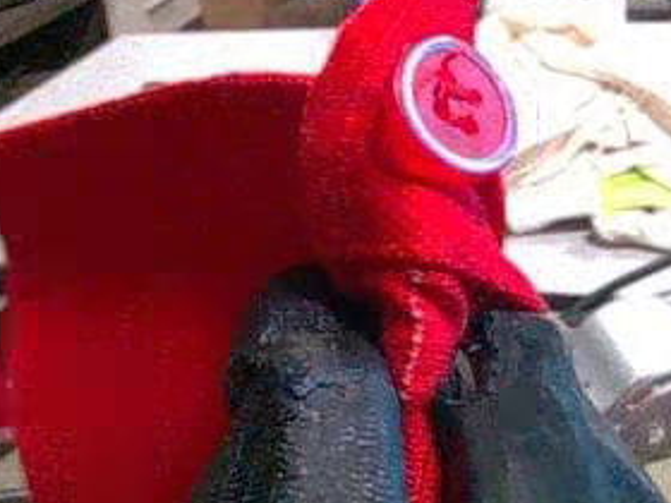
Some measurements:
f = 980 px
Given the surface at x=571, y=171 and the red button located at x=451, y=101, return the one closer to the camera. red button located at x=451, y=101
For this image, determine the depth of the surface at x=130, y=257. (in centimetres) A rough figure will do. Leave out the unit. 12
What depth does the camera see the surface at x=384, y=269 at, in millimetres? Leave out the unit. 75
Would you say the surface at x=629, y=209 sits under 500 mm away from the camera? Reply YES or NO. NO
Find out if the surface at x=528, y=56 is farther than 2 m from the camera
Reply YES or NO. NO
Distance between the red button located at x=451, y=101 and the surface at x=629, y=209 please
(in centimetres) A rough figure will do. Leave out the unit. 69
